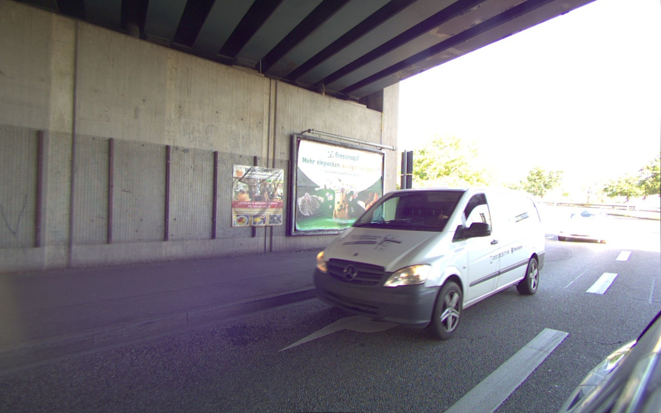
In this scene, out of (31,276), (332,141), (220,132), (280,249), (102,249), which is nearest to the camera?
(31,276)

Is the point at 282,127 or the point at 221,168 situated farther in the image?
the point at 282,127

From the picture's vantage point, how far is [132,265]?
672 centimetres

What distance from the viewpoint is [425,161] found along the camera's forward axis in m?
61.0

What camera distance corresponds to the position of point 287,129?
30.9 ft

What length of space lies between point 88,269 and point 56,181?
5.40ft

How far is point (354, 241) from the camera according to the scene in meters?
4.67

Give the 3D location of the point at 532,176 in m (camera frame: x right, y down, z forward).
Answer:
(32.79, -4.06, 54.31)

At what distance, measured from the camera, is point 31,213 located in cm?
596

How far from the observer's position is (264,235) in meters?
9.04

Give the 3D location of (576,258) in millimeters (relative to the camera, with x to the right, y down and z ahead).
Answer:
(7609, 1632, 10367)

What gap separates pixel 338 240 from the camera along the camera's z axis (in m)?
5.05

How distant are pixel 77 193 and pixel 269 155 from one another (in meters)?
4.28

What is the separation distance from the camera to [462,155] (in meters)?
56.5

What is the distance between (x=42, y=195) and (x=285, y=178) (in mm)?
5160

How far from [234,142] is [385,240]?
17.7 ft

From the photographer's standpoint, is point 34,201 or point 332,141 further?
point 332,141

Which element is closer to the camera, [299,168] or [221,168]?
[221,168]

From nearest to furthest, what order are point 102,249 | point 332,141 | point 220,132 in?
point 102,249, point 220,132, point 332,141

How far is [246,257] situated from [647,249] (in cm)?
1487

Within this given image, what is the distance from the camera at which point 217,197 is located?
26.5 feet

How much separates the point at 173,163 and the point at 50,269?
2883 millimetres

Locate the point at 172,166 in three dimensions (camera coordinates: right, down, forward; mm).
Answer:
(-3350, -769, 7486)
